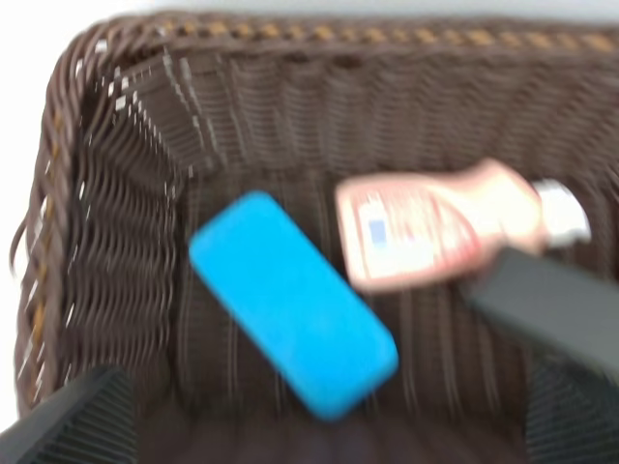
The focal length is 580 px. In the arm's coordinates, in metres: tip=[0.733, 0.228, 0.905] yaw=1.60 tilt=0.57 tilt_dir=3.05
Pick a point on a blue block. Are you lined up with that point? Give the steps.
Blue block: pixel (291, 304)
Going straight down, the gripper lands at: (297, 354)
Error right in the picture ≈ -0.003 m
Error up in the picture ≈ 0.023 m
Picture right, in the arm's axes = (cos(yaw), sin(yaw)) = (cos(1.60), sin(1.60)) = (-0.029, 1.000)
Picture up, in the arm's axes = (-sin(yaw), cos(yaw)) = (-1.000, -0.029)
Move = error right × picture right + error up × picture up = -0.003 × (-0.029, 1.000) + 0.023 × (-1.000, -0.029) = (-0.023, -0.004) m
Target = tip + move = (0.733, 0.228) + (-0.023, -0.004) = (0.710, 0.224) m
Length of the move = √((-0.023)² + (-0.004)²) = 0.023 m
Lined up (within 0.02 m)? 0.023 ≥ 0.02, so no
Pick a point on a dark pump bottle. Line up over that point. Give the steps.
Dark pump bottle: pixel (551, 301)
Going straight down, the gripper lands at: (297, 354)
Error right in the picture ≈ 0.096 m
Error up in the picture ≈ 0.021 m
Picture right, in the arm's axes = (cos(yaw), sin(yaw)) = (cos(1.60), sin(1.60)) = (-0.029, 1.000)
Picture up, in the arm's axes = (-sin(yaw), cos(yaw)) = (-1.000, -0.029)
Move = error right × picture right + error up × picture up = 0.096 × (-0.029, 1.000) + 0.021 × (-1.000, -0.029) = (-0.024, 0.095) m
Target = tip + move = (0.733, 0.228) + (-0.024, 0.095) = (0.709, 0.323) m
Length of the move = √((-0.024)² + 0.095²) = 0.098 m
Already lined up (within 0.02 m)? 0.098 ≥ 0.02, so no
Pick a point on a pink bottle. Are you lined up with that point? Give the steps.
Pink bottle: pixel (435, 227)
Going straight down, the gripper lands at: (297, 354)
Error right in the picture ≈ 0.064 m
Error up in the picture ≈ 0.057 m
Picture right, in the arm's axes = (cos(yaw), sin(yaw)) = (cos(1.60), sin(1.60)) = (-0.029, 1.000)
Picture up, in the arm's axes = (-sin(yaw), cos(yaw)) = (-1.000, -0.029)
Move = error right × picture right + error up × picture up = 0.064 × (-0.029, 1.000) + 0.057 × (-1.000, -0.029) = (-0.059, 0.062) m
Target = tip + move = (0.733, 0.228) + (-0.059, 0.062) = (0.674, 0.290) m
Length of the move = √((-0.059)² + 0.062²) = 0.086 m
Lined up (within 0.02 m)? 0.086 ≥ 0.02, so no
